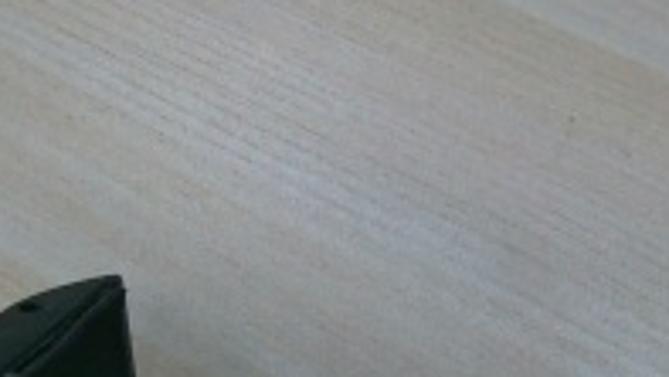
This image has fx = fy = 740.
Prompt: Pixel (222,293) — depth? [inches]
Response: 4.4

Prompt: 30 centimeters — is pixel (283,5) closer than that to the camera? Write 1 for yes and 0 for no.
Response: 1

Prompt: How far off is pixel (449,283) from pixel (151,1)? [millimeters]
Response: 79

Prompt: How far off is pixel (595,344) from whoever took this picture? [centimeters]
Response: 10.0

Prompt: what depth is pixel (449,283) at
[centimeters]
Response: 10.8

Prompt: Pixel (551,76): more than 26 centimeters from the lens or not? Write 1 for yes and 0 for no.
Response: 0

